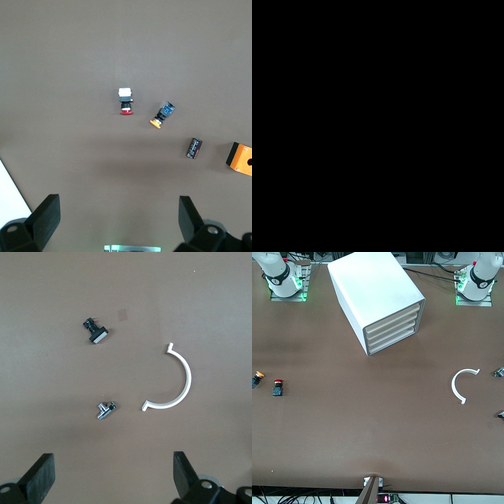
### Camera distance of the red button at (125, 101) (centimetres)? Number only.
60.3

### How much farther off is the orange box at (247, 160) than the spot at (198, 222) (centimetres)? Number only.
45.8

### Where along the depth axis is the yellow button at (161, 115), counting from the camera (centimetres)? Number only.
60.2

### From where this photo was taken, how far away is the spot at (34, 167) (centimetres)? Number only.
67.6

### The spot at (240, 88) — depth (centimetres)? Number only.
60.2

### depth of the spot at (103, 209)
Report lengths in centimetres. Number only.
68.5

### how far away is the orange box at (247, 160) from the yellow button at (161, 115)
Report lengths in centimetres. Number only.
28.1

